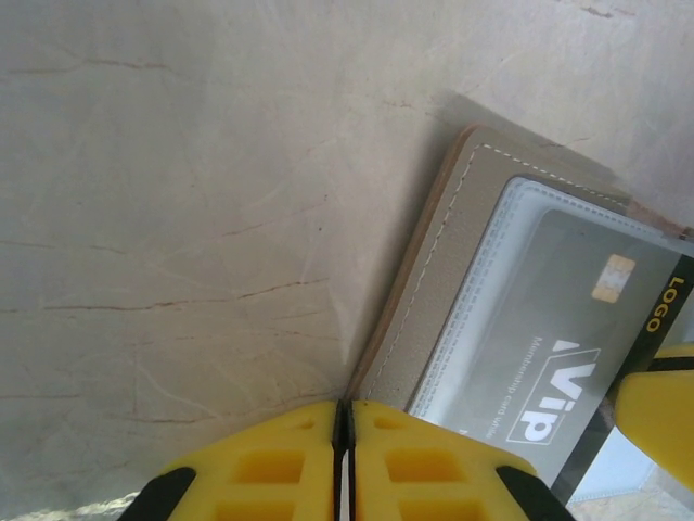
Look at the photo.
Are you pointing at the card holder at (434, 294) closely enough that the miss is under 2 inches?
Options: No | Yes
Yes
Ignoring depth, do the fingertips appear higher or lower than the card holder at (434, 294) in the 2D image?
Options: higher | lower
lower
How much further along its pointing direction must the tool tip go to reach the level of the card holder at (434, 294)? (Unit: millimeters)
7 millimeters
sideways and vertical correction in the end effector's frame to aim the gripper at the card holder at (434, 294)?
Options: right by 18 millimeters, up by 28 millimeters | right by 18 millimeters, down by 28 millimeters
right by 18 millimeters, up by 28 millimeters
